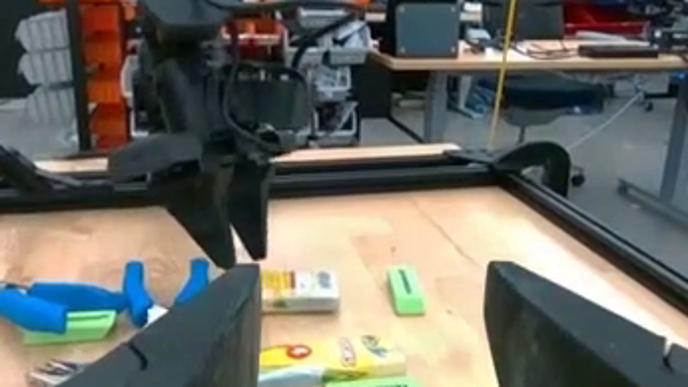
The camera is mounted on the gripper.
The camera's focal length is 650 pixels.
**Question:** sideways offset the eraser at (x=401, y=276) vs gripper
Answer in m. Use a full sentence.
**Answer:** Lining my fingers up with the eraser at (x=401, y=276) takes a sideways move of 0.060 metres right.

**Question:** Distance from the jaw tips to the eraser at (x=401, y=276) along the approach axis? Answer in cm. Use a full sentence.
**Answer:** In the gripper's forward direction, the gap from the tips to the eraser at (x=401, y=276) measures 34.9 centimetres.

